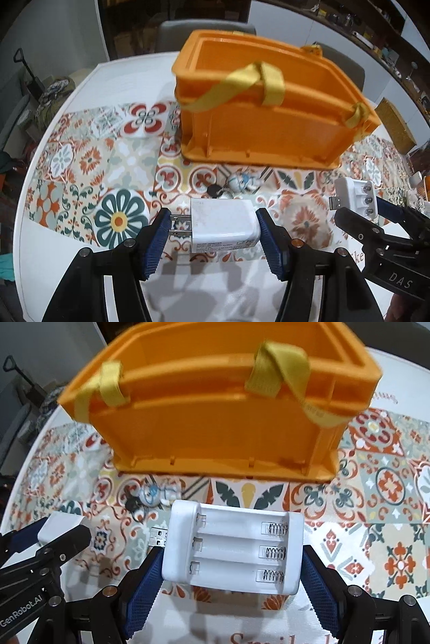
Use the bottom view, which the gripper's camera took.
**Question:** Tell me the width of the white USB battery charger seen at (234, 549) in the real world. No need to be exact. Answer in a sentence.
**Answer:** I'd put it at 5 cm.

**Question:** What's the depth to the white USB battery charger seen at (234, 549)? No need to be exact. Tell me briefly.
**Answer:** 11 cm.

